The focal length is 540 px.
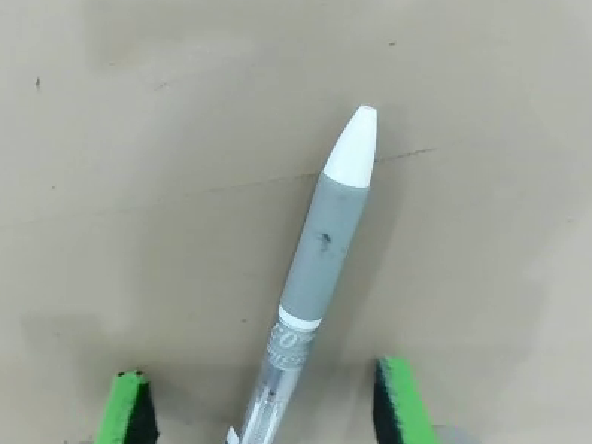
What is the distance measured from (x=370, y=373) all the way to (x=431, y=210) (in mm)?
51

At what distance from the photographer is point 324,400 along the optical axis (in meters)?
0.150

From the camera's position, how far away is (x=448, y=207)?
12.8cm

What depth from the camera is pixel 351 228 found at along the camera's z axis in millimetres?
119

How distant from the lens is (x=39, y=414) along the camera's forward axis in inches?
5.74

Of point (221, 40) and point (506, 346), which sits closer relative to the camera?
point (221, 40)

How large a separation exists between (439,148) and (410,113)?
11 millimetres

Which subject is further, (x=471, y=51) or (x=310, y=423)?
(x=310, y=423)

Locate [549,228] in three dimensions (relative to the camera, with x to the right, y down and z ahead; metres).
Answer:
(0.067, 0.001, 0.132)

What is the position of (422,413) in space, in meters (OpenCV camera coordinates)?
(0.030, 0.043, 0.116)

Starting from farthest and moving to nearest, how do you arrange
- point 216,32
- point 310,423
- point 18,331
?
point 310,423 > point 18,331 > point 216,32

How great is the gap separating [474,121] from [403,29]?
2.7 centimetres

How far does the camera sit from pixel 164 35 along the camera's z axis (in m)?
0.105

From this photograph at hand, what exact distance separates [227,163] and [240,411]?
0.075 m

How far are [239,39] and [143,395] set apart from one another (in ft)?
0.299

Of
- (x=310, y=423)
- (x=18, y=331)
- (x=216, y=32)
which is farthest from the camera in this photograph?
(x=310, y=423)

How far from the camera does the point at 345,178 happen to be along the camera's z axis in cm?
11.3

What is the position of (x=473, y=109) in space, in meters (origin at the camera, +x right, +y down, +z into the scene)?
(0.040, -0.026, 0.118)

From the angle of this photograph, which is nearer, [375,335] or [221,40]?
[221,40]

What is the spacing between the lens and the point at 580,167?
126 millimetres

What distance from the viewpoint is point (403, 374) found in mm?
132

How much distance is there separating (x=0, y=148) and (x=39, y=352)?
0.194 feet

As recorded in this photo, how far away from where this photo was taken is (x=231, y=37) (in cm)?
10.7
